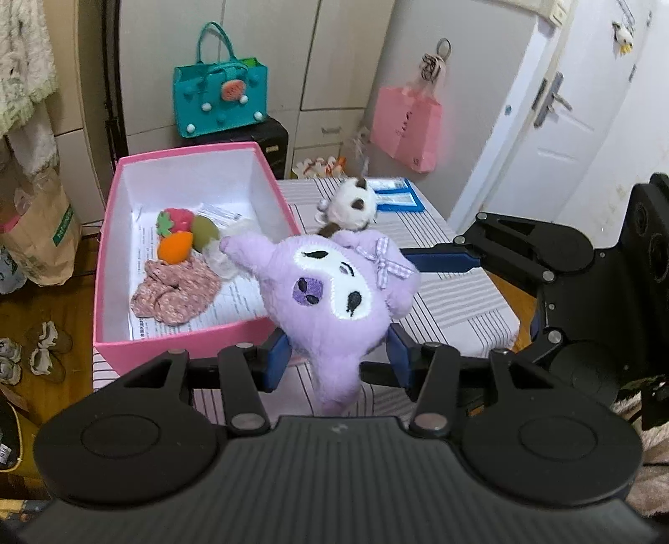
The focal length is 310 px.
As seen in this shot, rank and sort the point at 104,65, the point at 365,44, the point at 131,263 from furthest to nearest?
the point at 365,44
the point at 104,65
the point at 131,263

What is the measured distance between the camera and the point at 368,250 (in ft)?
0.606

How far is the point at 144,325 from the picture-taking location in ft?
0.977

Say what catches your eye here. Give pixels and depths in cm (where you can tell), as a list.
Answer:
- white plush (351,205): 45.2 cm
- purple plush (335,293): 15.4 cm
- pink box (180,343)

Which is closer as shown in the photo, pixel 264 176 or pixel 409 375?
pixel 409 375

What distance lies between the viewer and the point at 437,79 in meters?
0.924

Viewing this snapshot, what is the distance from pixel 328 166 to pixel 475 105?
726 millimetres

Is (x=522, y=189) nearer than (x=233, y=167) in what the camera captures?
No

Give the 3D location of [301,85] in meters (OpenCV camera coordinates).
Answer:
(-0.140, -0.670, 1.080)

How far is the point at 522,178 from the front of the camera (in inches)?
40.97

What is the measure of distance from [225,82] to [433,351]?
2.976 ft

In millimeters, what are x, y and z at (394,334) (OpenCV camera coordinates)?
(27, 36, 143)

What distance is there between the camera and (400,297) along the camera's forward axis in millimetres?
181

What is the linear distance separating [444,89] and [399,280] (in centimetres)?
101.6

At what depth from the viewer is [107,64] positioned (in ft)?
2.422

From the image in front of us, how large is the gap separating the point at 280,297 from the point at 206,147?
0.320 metres

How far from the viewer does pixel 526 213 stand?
1.274m

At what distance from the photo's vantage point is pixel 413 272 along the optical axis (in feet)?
0.616
